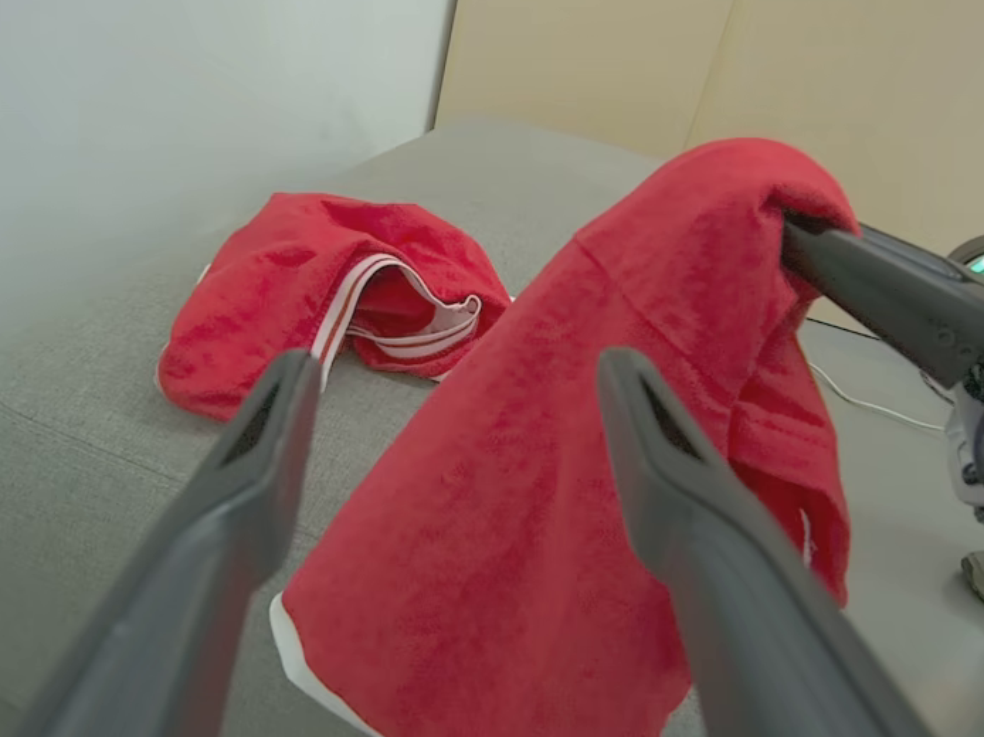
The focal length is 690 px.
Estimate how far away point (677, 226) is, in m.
0.185
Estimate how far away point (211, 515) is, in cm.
7.8
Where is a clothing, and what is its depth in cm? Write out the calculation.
Position in the image: (343, 268)
Endpoints: (174, 321), (489, 261)
Size in pixels = √((489 - 174)² + (321 - 261)²) = 321 px
Actual size ≈ 19.8 cm
Distance = focal length · actual size / size in pixels = 690 · 19.8 / 321 = 42.6 cm
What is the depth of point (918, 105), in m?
1.293
